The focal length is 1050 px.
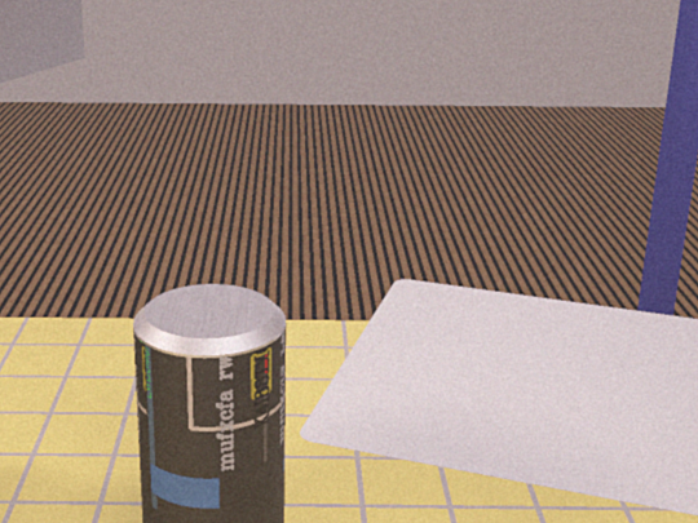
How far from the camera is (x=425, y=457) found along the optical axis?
52.8 cm

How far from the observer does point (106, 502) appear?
482 mm

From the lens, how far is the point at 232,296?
1.231 ft

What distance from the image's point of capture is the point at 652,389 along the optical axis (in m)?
0.60

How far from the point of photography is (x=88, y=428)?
1.777 feet

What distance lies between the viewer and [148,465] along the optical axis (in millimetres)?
368

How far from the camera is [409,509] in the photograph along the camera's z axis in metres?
0.49

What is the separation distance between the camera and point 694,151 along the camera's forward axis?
2045 millimetres
